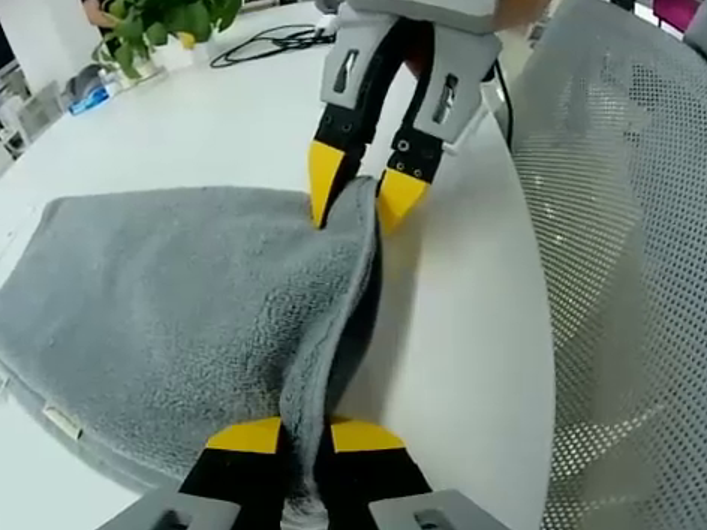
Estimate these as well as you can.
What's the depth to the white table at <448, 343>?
14.1 cm.
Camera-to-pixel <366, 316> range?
14.6 cm.
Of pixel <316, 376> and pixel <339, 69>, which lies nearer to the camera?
Pixel <316, 376>.
